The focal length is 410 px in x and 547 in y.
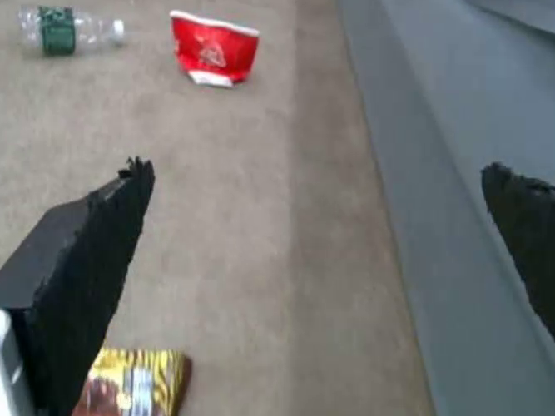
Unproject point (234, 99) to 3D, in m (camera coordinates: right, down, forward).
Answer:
(-0.078, -0.149, 0.733)

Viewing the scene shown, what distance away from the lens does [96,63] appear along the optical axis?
755 mm

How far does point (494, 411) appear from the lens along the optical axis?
255mm

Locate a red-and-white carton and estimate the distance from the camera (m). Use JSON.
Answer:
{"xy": [215, 47], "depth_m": 0.737}

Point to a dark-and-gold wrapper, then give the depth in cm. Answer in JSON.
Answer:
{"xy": [121, 400], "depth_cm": 33.8}

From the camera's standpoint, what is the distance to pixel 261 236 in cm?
50.9

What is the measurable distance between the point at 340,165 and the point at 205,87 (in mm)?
284

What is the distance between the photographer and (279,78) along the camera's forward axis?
810 mm

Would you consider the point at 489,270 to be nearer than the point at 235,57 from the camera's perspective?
Yes

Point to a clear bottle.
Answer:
(65, 30)

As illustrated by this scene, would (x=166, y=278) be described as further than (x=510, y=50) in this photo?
Yes

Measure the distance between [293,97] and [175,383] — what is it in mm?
505

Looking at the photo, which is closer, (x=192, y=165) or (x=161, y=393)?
(x=161, y=393)

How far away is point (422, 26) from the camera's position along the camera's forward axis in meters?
0.374

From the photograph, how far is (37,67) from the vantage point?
0.715 m

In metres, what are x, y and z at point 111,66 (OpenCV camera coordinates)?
(-0.309, -0.200, 0.753)

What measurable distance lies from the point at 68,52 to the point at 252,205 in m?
0.466

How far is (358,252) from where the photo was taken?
1.674 ft

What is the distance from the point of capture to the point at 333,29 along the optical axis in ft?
3.446

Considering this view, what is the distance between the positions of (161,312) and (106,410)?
0.098 metres
